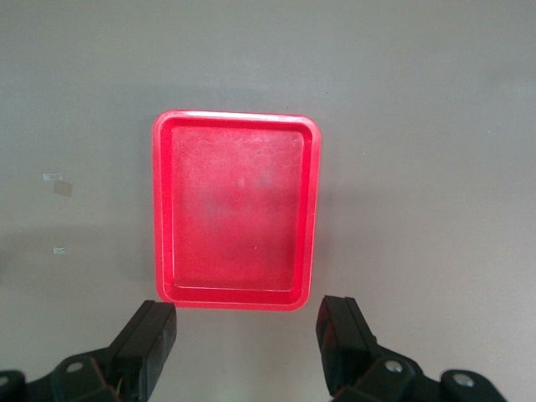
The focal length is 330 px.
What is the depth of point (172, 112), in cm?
50.1
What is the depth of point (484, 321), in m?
0.61
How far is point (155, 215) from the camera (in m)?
0.53
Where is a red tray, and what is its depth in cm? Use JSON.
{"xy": [237, 173], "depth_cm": 54.6}
